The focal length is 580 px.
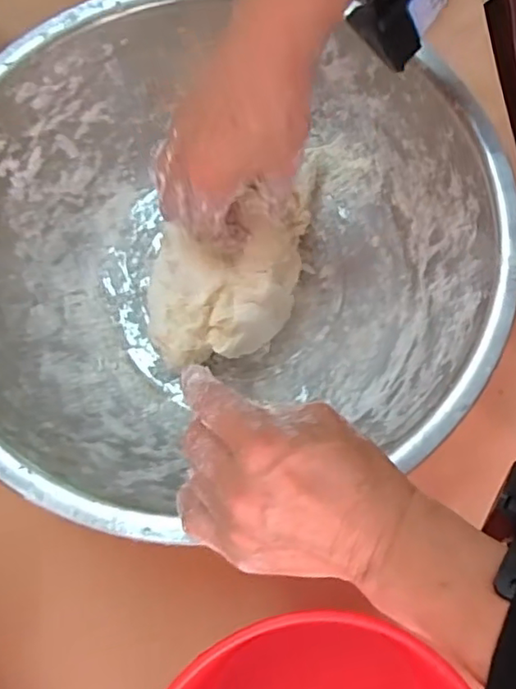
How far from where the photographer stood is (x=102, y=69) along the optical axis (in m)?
0.411

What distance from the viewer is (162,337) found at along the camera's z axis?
389 mm

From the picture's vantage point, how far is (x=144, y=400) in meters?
0.419

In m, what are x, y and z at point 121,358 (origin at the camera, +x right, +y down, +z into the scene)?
(-0.092, 0.009, 0.432)

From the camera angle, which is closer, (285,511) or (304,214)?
(285,511)

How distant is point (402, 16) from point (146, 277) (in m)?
0.251

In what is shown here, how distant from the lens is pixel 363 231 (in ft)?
1.438

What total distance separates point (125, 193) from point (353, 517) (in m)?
0.317

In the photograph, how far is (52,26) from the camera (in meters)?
0.383

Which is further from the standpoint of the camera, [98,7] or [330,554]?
[98,7]

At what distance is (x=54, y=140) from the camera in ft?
1.390

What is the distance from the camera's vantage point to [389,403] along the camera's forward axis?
0.372m

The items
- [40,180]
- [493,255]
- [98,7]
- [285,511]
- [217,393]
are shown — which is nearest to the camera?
[285,511]

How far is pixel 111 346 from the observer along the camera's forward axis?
435mm

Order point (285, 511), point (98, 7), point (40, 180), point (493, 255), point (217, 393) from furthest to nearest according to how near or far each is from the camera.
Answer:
point (40, 180) → point (98, 7) → point (493, 255) → point (217, 393) → point (285, 511)

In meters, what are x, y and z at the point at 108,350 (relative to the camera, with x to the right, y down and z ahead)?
(-0.101, 0.003, 0.434)

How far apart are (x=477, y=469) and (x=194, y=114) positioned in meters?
0.280

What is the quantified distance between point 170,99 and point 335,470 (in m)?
0.318

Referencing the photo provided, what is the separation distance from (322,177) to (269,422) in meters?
0.258

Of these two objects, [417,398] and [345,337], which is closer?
[417,398]

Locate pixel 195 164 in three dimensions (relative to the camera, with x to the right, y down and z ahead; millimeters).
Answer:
(-30, -94, 310)

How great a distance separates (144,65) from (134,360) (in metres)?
0.207

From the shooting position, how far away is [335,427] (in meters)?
0.265
